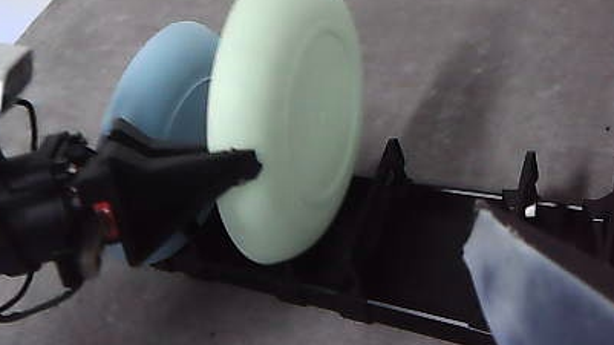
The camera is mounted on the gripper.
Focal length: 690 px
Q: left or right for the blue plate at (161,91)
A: The answer is left.
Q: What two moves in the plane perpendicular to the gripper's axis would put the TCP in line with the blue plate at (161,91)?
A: It's 1.9 inches to the left and 4.2 inches down.
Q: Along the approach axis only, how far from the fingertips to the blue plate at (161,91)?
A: That'd be 13.1 inches.
